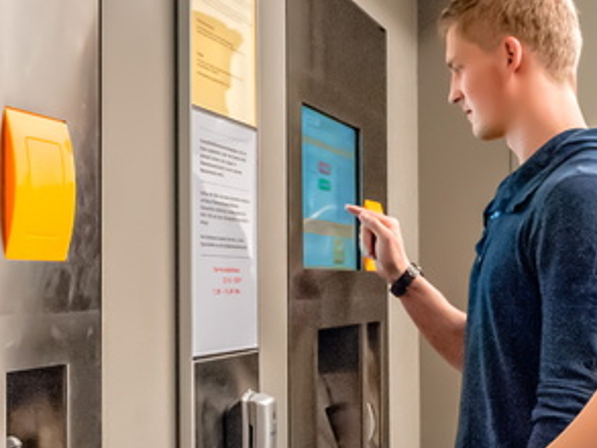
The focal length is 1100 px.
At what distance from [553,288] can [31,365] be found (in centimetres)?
77

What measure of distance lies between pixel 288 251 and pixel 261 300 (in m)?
0.15

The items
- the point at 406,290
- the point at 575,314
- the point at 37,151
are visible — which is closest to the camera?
the point at 37,151

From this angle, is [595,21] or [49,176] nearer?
[49,176]

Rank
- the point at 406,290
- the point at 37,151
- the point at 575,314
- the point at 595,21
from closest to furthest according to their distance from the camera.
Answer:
1. the point at 37,151
2. the point at 575,314
3. the point at 406,290
4. the point at 595,21

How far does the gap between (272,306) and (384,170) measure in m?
0.78

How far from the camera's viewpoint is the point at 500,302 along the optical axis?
66.4 inches

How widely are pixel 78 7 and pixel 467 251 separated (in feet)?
6.01

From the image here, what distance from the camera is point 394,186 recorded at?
271cm

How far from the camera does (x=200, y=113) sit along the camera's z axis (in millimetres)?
1533

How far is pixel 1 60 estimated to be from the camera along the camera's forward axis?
1.08m

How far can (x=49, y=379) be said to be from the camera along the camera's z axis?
1.18 m

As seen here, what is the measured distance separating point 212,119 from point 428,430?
158 centimetres

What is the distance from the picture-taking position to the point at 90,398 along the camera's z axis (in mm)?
1235

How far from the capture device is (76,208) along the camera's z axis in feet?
3.95

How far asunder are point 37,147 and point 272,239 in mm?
748

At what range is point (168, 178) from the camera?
4.78ft

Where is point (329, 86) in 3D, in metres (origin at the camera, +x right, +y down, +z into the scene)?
(0.06, -0.26, 2.13)

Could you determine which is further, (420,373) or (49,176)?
(420,373)

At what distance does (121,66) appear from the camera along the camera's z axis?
134 cm

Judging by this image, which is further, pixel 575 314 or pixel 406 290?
pixel 406 290

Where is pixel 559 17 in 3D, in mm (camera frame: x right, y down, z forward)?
(461, -365, 1938)

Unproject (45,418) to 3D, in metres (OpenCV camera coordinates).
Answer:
(-0.27, 0.21, 1.19)
